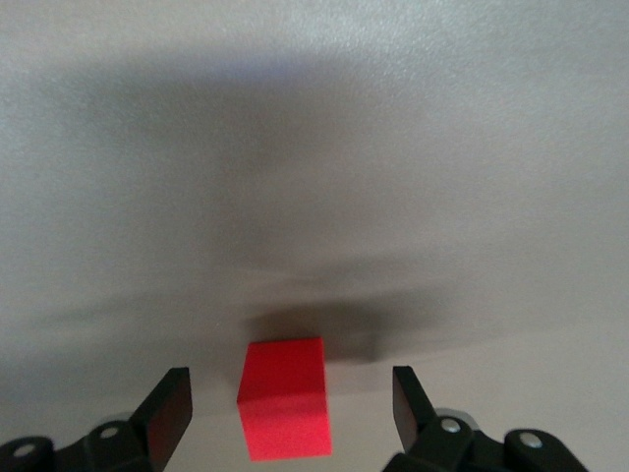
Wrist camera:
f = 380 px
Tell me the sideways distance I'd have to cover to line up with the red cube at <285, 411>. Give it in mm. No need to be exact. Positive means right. -2
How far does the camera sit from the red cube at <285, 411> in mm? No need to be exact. 152
